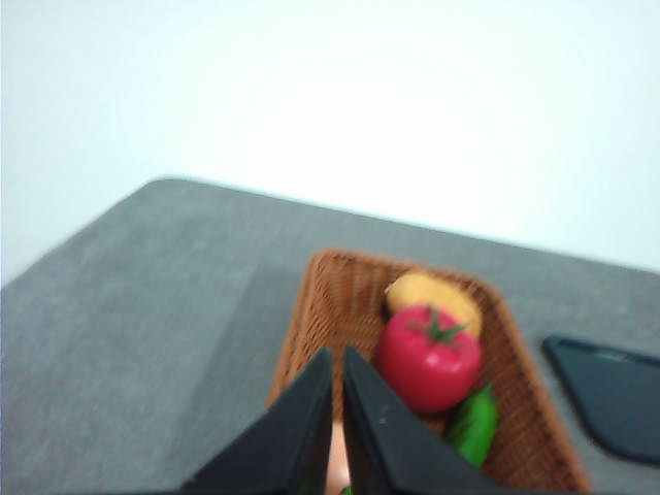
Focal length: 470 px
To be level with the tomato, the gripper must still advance 196mm.
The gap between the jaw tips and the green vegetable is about 254mm.
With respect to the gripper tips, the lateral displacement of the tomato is 67mm right.
